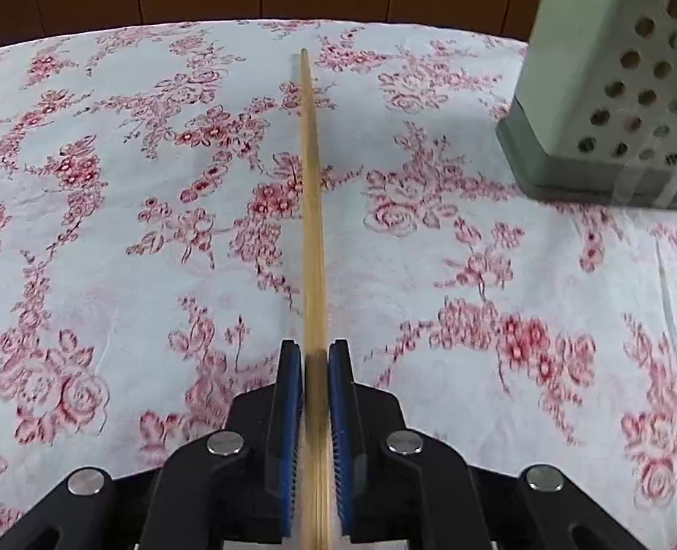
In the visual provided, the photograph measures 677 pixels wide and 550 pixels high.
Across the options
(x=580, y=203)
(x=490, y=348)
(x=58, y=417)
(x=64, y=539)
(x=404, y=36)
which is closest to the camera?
(x=64, y=539)

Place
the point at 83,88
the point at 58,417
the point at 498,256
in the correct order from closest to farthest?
the point at 58,417 → the point at 498,256 → the point at 83,88

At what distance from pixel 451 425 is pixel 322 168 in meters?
0.110

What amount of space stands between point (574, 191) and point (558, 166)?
19mm

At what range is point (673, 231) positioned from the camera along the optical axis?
17.5cm

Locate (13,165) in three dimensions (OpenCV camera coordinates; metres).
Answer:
(-0.154, -0.050, 0.169)

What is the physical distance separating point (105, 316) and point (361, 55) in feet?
0.625

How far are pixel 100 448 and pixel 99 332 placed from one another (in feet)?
0.126

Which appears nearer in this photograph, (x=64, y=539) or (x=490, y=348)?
(x=64, y=539)

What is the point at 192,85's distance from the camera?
0.673 feet

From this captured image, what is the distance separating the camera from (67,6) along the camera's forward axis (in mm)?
1019

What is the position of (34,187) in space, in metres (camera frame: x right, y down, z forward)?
(-0.132, -0.036, 0.162)

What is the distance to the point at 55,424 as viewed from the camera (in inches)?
4.29

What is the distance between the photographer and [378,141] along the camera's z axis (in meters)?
0.190

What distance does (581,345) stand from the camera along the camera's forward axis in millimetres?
138

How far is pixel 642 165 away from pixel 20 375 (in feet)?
0.835

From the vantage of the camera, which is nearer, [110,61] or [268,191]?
[268,191]

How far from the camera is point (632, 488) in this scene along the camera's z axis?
0.109 meters

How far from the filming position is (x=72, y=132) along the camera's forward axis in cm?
18.4

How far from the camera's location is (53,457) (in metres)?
0.103

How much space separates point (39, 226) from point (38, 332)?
1.97 inches

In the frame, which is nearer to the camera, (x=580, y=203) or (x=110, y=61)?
(x=580, y=203)

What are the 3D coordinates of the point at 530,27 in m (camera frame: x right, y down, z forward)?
(0.614, -0.759, 1.169)
